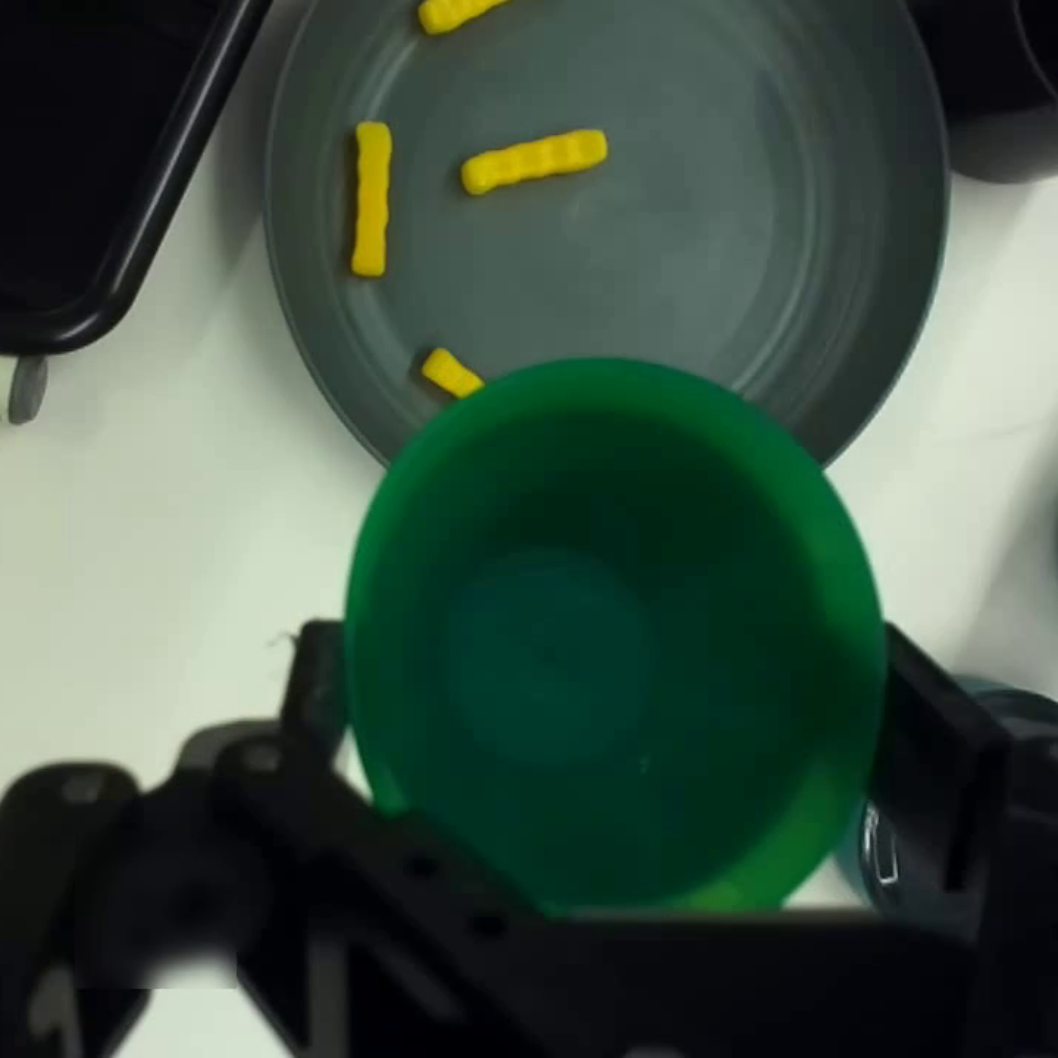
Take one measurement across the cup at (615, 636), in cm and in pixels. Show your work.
Actual size ≈ 7.5 cm
Edges: (344, 636), (885, 636)
Size in pixels = 885 - 344 = 541 px
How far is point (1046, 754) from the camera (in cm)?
11.9
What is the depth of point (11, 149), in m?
0.38
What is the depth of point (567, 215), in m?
0.41
